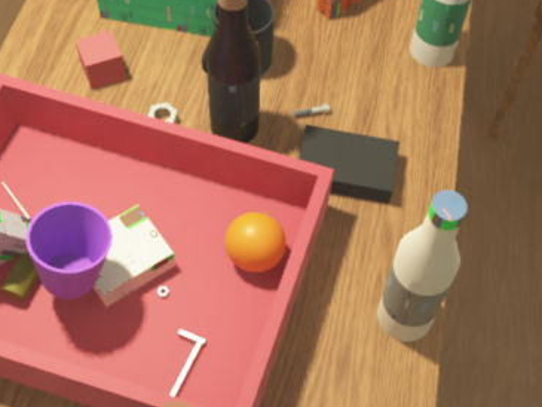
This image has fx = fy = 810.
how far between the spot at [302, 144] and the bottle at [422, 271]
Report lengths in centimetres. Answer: 27.5 centimeters.
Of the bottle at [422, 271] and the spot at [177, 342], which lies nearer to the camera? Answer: The bottle at [422, 271].
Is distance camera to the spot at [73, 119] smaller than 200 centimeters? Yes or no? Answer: Yes.
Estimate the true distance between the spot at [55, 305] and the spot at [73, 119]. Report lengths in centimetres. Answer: 21.6 centimeters.
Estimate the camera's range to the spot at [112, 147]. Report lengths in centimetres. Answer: 96.9 centimeters.
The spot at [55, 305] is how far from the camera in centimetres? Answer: 87.0 centimeters.
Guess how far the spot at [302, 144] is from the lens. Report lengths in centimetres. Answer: 95.5 centimeters.
